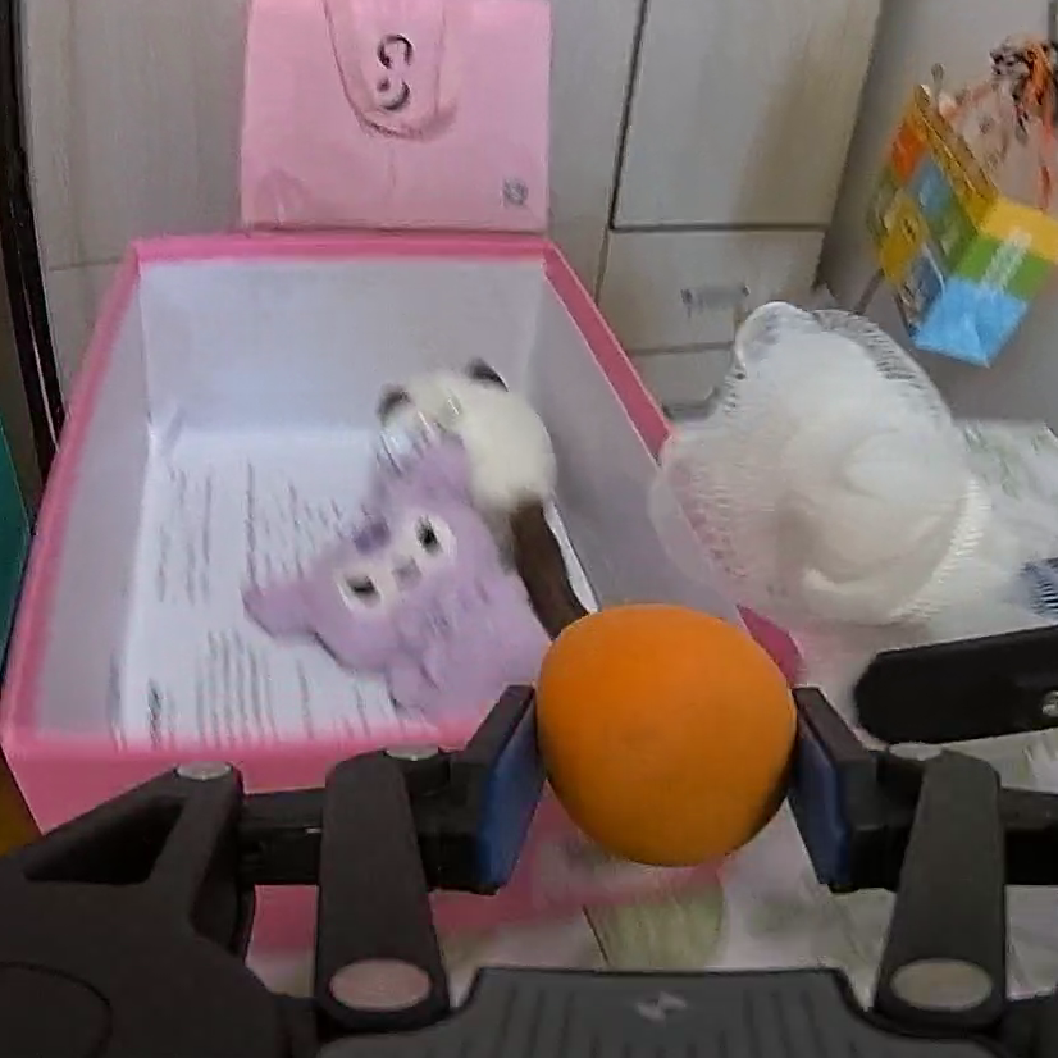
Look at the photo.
Question: Is the orange ball less broad than 7 centimetres?
[A] No [B] Yes
Answer: B

Question: Using the pink tote as the anchor, say whether the orange ball is right or left of it in the image.
[A] left [B] right
Answer: B

Question: For the lilac plush, the stationary target, which direction must the pink box at [241, 356] be moved horizontally in the image?
[A] right [B] left
Answer: A

Question: is the orange ball down or up from the pink tote in the photo? choose one
[A] up [B] down
Answer: B

Question: Seen from the camera, does the orange ball have to move closer or farther to get over to the pink tote?
[A] closer [B] farther
Answer: B

Question: Hey, in this wrist-cam shot, is the pink tote down or up from the lilac plush?
[A] down [B] up
Answer: B

Question: From where the camera sits, is the lilac plush closer or farther than the pink tote?
[A] farther [B] closer
Answer: B

